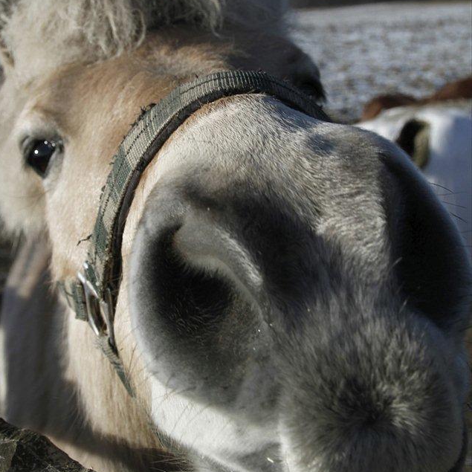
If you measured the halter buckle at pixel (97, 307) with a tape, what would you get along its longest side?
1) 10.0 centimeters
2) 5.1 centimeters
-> 2)
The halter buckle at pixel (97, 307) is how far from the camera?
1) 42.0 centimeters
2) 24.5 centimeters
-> 1)
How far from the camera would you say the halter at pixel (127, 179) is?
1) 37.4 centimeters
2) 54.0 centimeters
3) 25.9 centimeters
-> 1)
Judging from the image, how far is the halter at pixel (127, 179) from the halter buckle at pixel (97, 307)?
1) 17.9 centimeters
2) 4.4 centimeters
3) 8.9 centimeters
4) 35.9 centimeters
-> 3)
